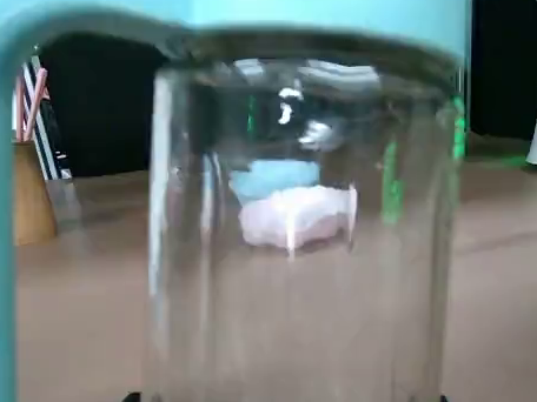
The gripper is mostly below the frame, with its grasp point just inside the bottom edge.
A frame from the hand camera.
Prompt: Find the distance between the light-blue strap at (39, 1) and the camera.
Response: Somewhere near 3.0 inches.

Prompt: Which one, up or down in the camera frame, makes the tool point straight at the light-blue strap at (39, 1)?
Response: Up, in the image.

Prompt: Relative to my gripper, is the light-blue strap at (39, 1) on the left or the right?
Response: From what I can see, left.

